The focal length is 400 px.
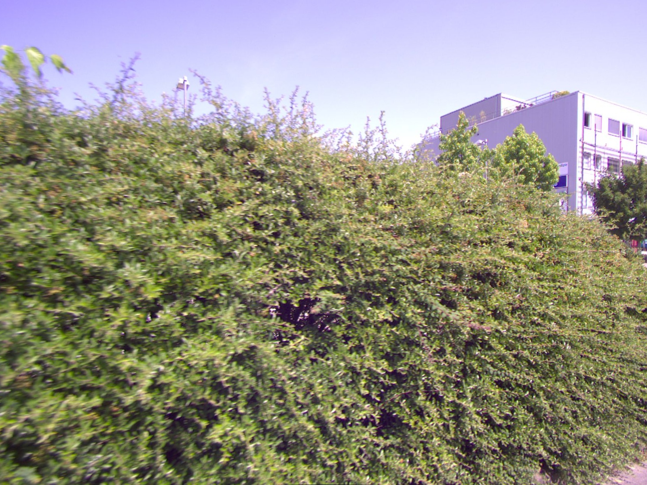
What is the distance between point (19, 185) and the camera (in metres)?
1.56

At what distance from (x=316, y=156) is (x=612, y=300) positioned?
7.21 ft

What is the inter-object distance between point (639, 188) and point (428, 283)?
106ft

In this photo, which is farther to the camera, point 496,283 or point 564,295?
point 564,295

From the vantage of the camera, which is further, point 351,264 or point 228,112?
point 228,112

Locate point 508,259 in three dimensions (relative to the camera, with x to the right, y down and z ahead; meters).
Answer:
(1.06, 0.09, 2.27)

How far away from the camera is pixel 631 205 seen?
26120 mm

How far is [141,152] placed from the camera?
1198 inches

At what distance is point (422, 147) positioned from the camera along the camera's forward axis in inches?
84.3

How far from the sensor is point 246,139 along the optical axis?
1981 millimetres

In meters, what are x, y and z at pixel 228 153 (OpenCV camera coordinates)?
(-7.99, -7.19, 33.67)

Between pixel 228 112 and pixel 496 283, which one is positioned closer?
pixel 496 283

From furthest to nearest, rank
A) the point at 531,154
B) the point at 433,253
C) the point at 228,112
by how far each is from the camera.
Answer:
the point at 531,154 > the point at 228,112 > the point at 433,253

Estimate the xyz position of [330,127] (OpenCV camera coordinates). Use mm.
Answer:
(44, -710, 2562)

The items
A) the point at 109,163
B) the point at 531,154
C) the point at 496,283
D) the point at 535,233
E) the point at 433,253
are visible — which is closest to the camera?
the point at 433,253

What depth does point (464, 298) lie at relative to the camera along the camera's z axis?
6.76ft

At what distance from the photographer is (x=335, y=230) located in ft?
5.90

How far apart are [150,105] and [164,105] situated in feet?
0.23

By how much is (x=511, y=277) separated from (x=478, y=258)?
1.27 feet

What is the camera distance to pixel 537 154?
20.8 metres

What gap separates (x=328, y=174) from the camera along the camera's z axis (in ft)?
6.76

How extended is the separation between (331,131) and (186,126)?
2.63 ft

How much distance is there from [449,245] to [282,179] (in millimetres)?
870
